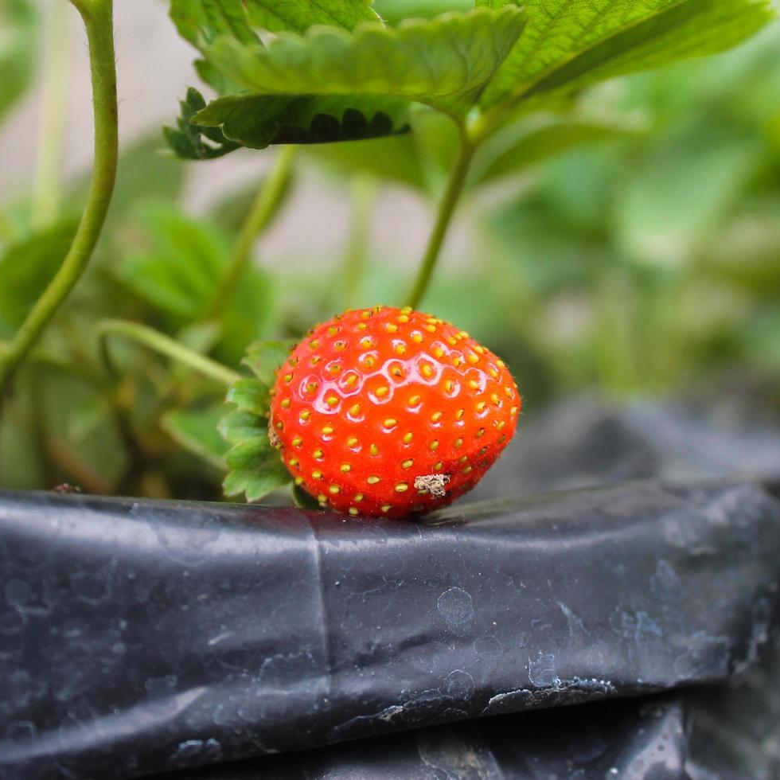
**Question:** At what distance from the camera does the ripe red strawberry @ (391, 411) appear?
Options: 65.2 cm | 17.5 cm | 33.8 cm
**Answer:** 17.5 cm

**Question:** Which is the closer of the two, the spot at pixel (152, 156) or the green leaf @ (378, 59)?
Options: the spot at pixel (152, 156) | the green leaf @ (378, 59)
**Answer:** the green leaf @ (378, 59)

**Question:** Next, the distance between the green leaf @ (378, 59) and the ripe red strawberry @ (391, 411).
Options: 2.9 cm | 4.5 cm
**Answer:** 4.5 cm

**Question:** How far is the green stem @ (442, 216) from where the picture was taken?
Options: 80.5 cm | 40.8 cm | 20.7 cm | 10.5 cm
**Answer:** 20.7 cm

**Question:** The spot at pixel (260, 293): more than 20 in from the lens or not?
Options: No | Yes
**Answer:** No

